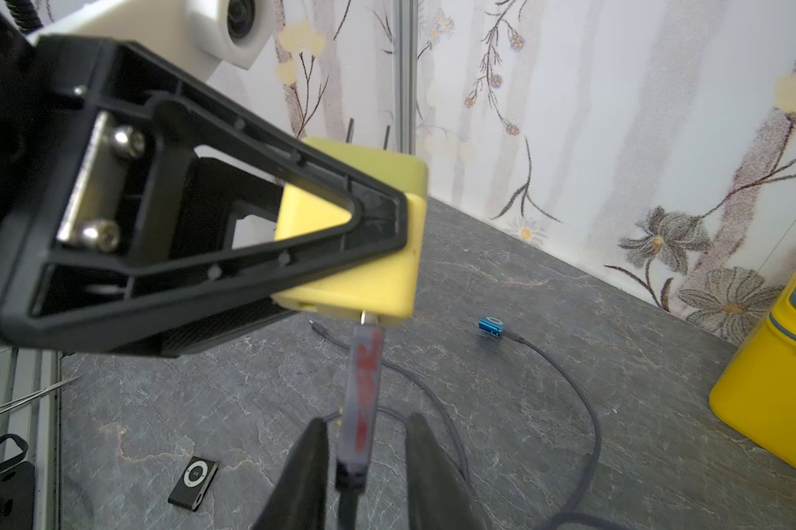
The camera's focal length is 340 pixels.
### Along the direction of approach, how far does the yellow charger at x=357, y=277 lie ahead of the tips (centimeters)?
1

